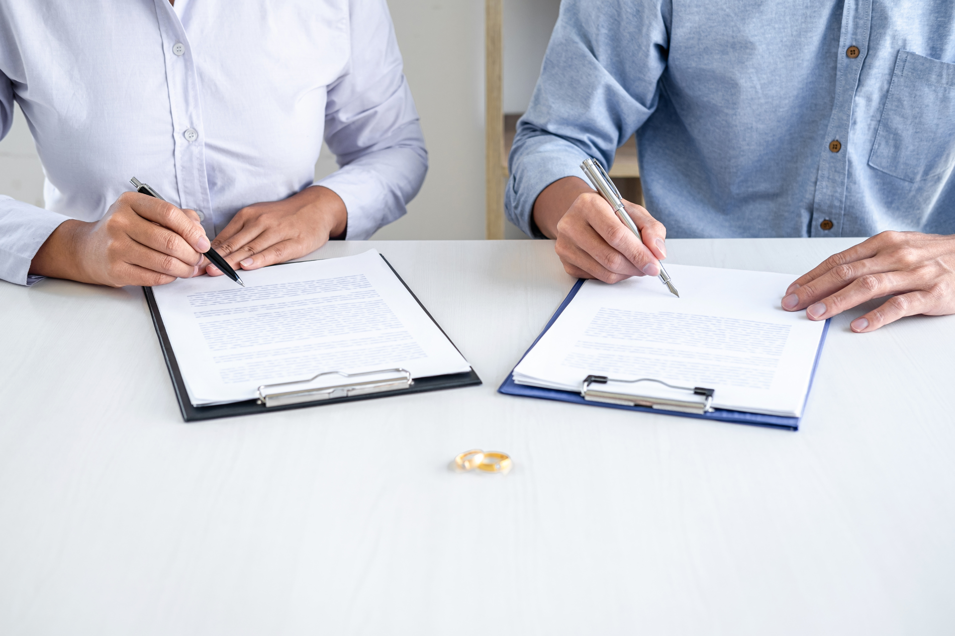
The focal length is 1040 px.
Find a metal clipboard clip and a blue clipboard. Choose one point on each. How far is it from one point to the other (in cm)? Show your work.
Metal clipboard clip: at (336, 390), depth: about 75.8 cm
Blue clipboard: at (713, 415), depth: about 73.2 cm
Offset in the image plane: about 26.8 cm
Depth offset = 75.8 - 73.2 = 2.6 cm
Distance = sqrt(offset in the image plane^2 + depth offset^2) = sqrt(26.8^2 + 2.6^2) = 26.9 cm
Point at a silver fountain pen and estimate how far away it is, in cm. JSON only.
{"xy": [618, 206], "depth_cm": 93.5}
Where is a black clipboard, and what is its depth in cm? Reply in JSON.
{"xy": [262, 408], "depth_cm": 74.6}
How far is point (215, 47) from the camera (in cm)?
111.1
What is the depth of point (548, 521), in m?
0.645
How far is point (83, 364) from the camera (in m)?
0.814
